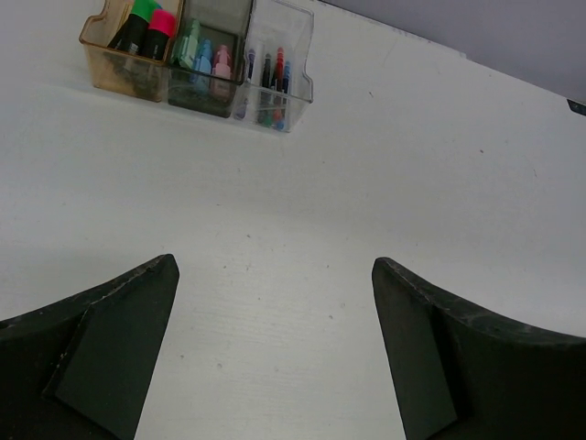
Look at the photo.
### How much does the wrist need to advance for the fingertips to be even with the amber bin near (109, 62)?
27.4 centimetres ahead.

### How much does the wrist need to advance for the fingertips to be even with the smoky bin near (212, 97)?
28.5 centimetres ahead.

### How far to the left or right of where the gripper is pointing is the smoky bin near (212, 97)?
Should be 8.0 centimetres to the left.

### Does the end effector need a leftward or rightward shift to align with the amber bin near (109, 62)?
Left, I think.

